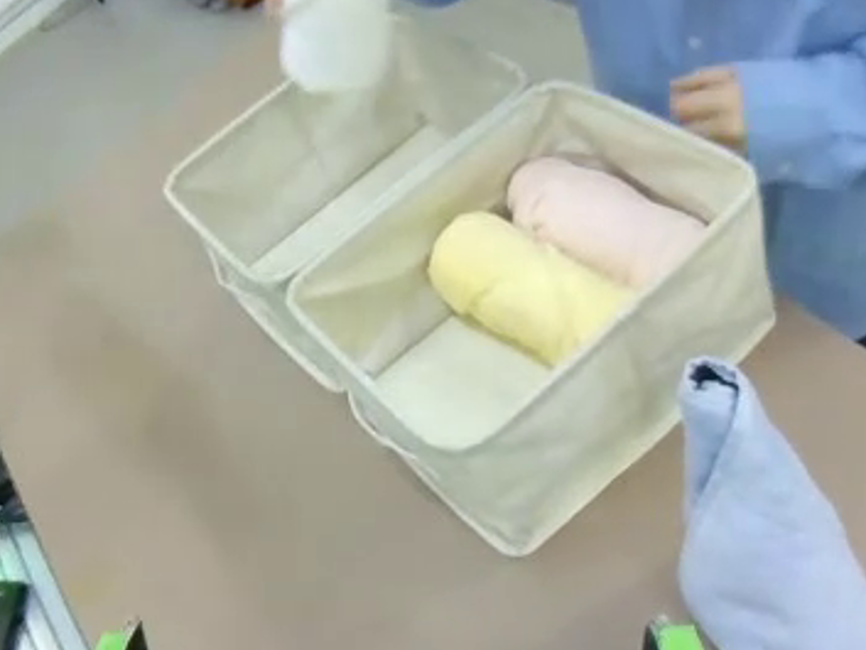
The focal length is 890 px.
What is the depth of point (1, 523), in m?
1.017
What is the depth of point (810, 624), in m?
0.427
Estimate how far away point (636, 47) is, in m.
0.676
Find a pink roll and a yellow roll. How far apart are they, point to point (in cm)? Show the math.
Pink roll: at (590, 214), depth: about 64.1 cm
Yellow roll: at (513, 285), depth: about 64.5 cm
Offset across the image: about 7.9 cm
Depth offset = 64.5 - 64.1 = 0.4 cm
Total distance = sqrt(offset across the image^2 + depth offset^2) = sqrt(7.9^2 + 0.4^2) = 7.9 cm
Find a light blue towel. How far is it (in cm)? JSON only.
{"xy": [776, 587], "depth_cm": 43.1}
